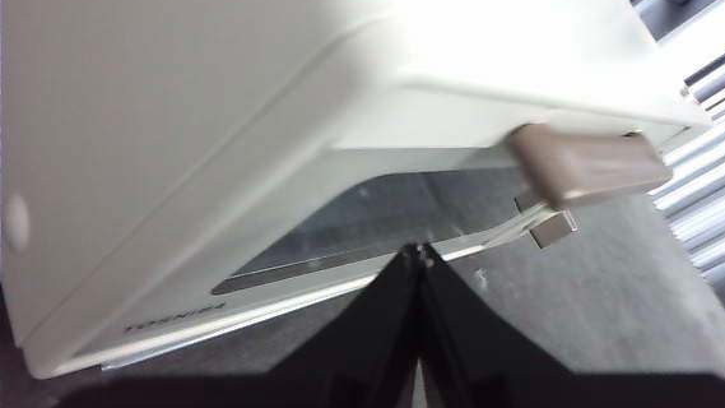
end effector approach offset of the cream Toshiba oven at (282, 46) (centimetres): 1.6
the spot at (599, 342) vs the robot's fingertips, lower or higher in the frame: lower
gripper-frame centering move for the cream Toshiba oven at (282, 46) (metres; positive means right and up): (-0.029, 0.048)
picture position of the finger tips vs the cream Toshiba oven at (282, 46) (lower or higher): lower
